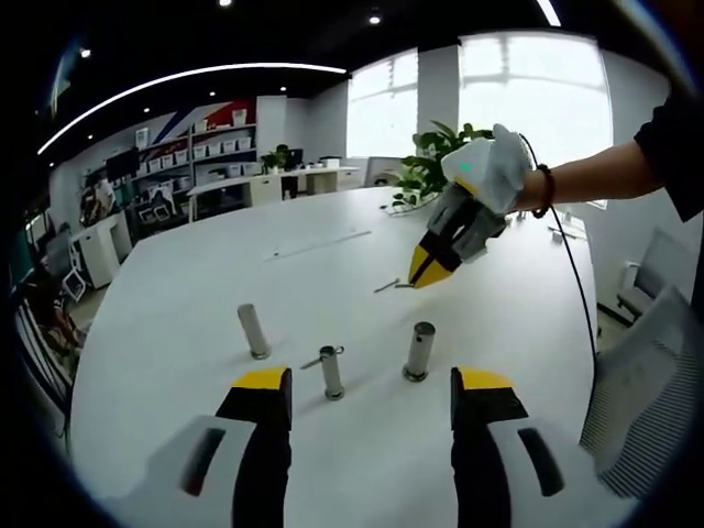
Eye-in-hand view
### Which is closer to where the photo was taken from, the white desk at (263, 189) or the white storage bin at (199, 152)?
The white desk

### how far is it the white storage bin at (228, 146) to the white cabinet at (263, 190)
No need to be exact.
266 centimetres

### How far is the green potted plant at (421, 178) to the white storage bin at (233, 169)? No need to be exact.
480 centimetres

